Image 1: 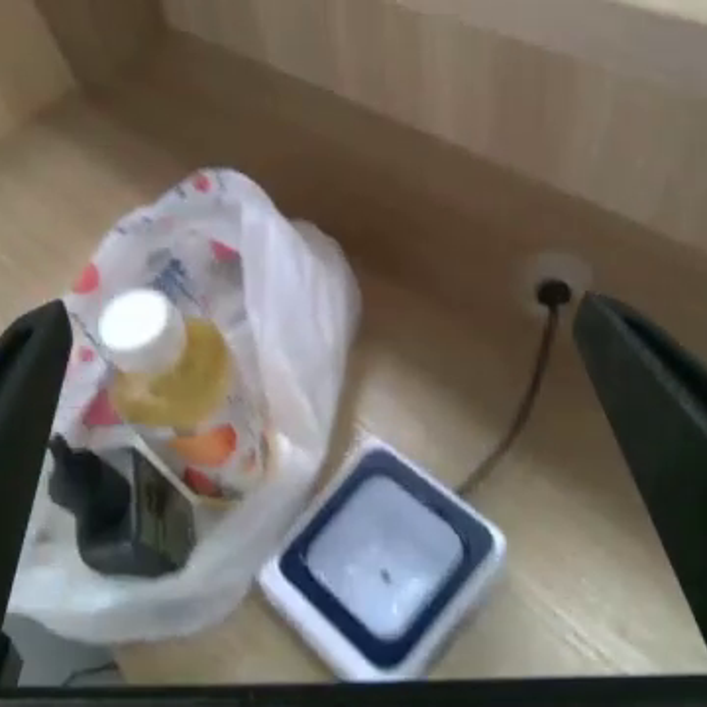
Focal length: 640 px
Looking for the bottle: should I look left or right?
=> Left.
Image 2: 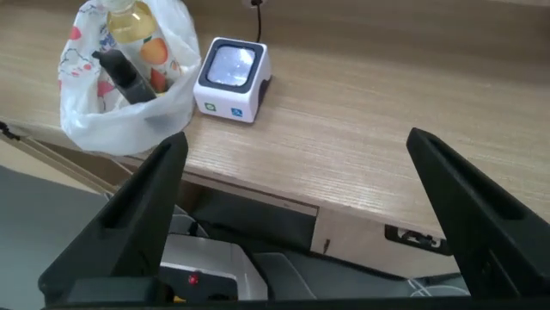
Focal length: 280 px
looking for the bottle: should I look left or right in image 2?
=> Left.
